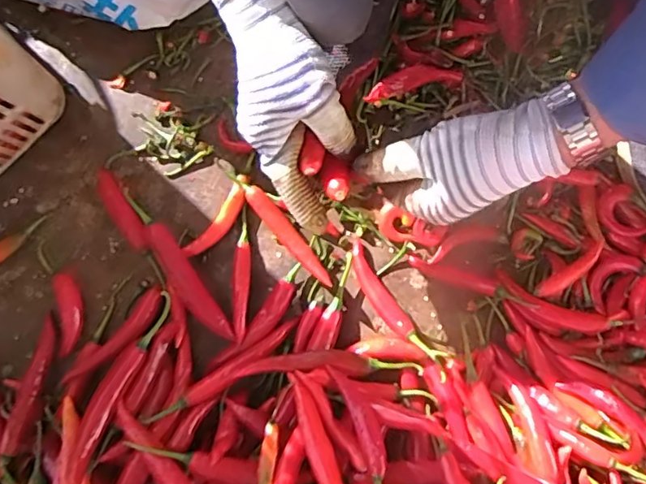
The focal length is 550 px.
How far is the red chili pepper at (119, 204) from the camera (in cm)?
52.1
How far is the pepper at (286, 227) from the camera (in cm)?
51.7
